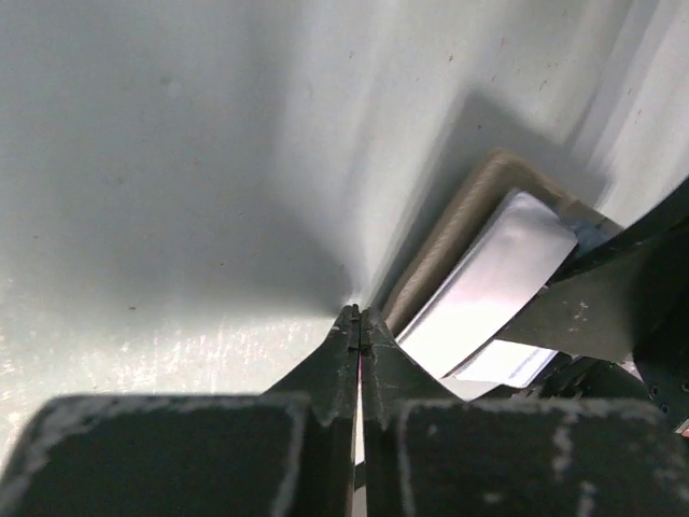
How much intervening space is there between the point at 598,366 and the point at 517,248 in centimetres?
34.2

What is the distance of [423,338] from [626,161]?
16.0 cm

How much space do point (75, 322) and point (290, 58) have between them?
0.069m

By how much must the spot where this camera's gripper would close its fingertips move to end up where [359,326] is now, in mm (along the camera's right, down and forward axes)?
(-1, -1, -23)

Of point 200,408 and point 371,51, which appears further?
point 371,51

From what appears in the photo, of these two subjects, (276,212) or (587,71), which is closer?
(276,212)

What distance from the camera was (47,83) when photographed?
0.073m

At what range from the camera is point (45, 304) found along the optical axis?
3.57 inches

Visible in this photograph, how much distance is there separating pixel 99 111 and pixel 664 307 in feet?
0.693

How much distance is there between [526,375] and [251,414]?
0.781 feet

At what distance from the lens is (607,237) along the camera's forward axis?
199 mm

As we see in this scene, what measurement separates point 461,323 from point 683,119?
8.21 inches

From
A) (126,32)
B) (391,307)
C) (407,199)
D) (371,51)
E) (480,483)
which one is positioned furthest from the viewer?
(391,307)

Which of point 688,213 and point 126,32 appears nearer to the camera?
point 126,32

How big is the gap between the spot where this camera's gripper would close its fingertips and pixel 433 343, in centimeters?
4.4

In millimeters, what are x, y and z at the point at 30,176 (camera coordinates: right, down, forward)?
(-51, -14, 78)

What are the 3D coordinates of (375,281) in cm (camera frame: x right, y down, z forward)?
(1.0, 0.8, 15.4)

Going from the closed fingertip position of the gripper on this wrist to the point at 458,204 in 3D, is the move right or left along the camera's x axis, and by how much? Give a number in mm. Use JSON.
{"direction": "right", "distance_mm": 33}

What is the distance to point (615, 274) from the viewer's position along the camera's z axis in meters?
0.180

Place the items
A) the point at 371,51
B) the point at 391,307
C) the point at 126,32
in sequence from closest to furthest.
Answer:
the point at 126,32, the point at 371,51, the point at 391,307

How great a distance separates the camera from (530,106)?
6.16 inches

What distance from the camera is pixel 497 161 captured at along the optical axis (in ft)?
0.509

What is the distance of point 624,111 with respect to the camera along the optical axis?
0.678ft

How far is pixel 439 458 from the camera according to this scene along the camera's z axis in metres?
0.031

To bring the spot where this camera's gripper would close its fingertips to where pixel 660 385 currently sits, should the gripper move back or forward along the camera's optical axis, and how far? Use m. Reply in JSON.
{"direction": "forward", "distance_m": 0.035}

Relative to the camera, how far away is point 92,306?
0.097 meters

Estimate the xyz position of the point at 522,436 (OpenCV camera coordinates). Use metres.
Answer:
(0.013, 0.013, 0.032)
